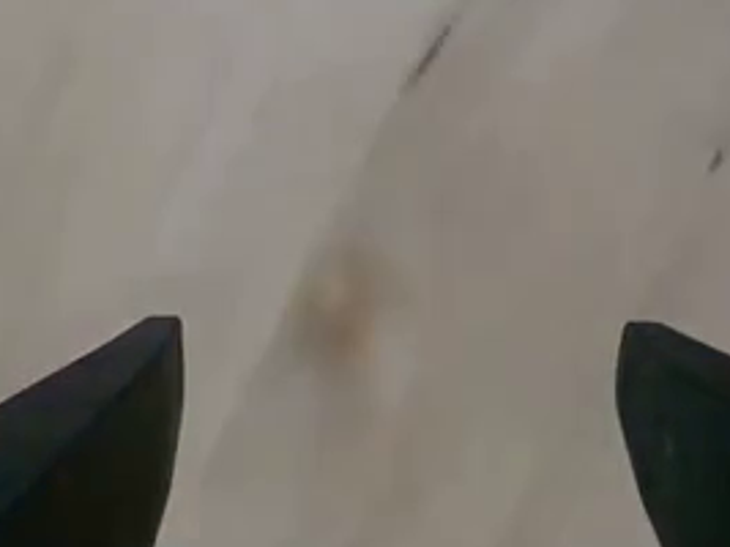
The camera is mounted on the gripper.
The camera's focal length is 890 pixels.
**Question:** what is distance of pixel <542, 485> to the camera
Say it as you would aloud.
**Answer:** Thirty-one centimetres

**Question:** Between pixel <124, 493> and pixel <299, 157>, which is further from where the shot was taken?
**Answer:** Pixel <299, 157>

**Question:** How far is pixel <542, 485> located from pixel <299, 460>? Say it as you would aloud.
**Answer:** Eight centimetres

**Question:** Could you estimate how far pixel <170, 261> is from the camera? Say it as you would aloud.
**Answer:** Twenty-nine centimetres

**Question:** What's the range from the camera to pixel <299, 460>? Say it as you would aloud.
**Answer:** Thirty-one centimetres

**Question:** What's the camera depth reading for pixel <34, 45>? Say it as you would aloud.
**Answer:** Twenty-seven centimetres

